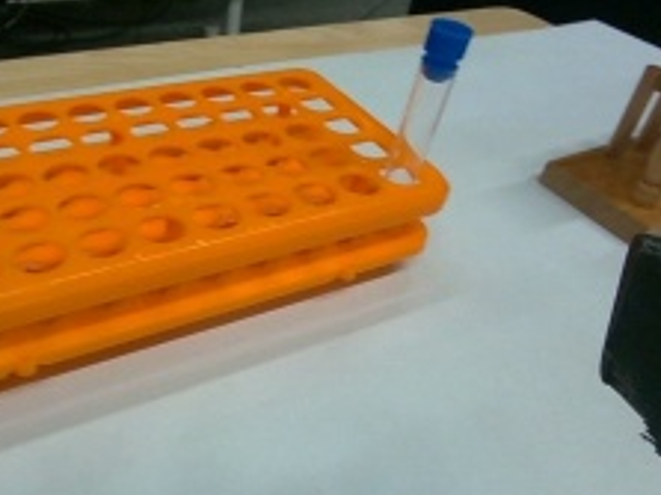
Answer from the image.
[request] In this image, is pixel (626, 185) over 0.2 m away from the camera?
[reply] yep
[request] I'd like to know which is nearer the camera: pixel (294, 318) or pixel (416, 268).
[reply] pixel (294, 318)
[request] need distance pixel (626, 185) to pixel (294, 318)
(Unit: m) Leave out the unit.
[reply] 0.224
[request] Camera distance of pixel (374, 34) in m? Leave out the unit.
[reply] 0.608
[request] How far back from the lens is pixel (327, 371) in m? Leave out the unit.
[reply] 0.259
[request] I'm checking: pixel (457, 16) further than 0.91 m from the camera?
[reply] nope
